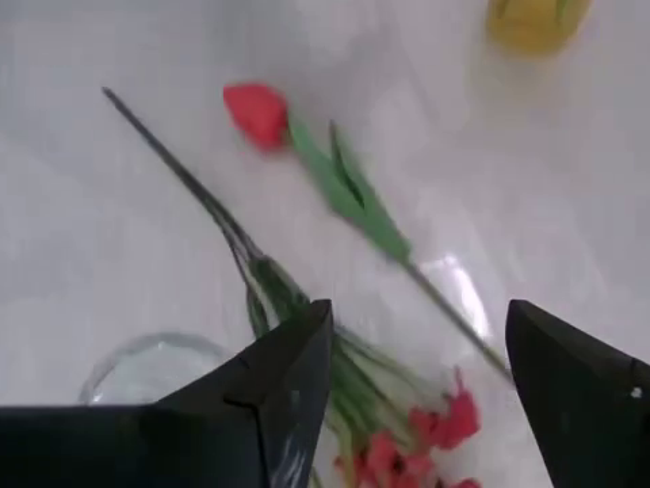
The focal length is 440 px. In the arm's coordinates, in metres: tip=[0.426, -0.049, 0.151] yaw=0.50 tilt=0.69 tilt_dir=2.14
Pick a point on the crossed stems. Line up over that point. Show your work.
Crossed stems: at (256, 273)
Going straight down, the gripper lands at: (413, 364)
Offset right in the image: about -0.095 m
Offset up in the image: about 0.054 m
Image right, in the arm's axes = (cos(yaw), sin(yaw)) = (cos(0.50), sin(0.50)) = (0.878, 0.479)
Image up, in the arm's axes = (-sin(yaw), cos(yaw)) = (-0.479, 0.878)
Move = offset right * image right + offset up * image up = -0.095 * (0.878, 0.479) + 0.054 * (-0.479, 0.878) = (-0.109, 0.002) m
Target = tip + move = (0.426, -0.049) + (-0.109, 0.002) = (0.317, -0.047) m
Length of the move = sqrt((-0.109)^2 + 0.002^2) = 0.109 m
Lined up already (within 0.02 m)? 0.109 >= 0.02, so no
